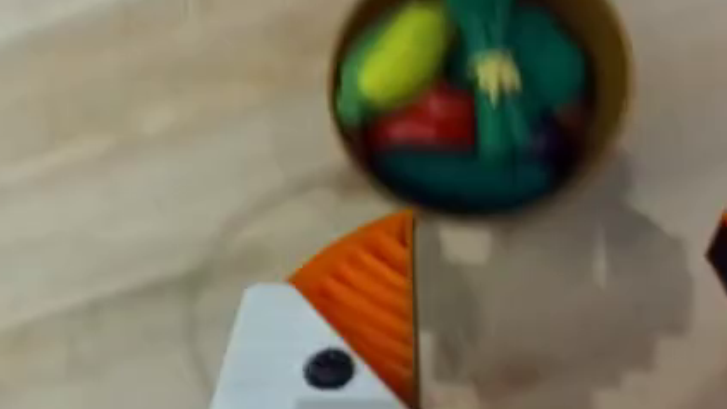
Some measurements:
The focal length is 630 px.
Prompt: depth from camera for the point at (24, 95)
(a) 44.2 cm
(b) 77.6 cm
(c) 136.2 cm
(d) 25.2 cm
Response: (a)

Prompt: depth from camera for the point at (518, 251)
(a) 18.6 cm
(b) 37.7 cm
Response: (b)

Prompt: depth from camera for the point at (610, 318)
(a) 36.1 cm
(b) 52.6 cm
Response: (a)

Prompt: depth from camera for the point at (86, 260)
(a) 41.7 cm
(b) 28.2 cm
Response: (a)

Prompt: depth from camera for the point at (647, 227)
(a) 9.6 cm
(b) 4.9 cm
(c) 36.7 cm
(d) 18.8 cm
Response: (c)

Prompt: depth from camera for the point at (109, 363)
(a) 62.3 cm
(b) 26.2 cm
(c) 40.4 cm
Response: (c)

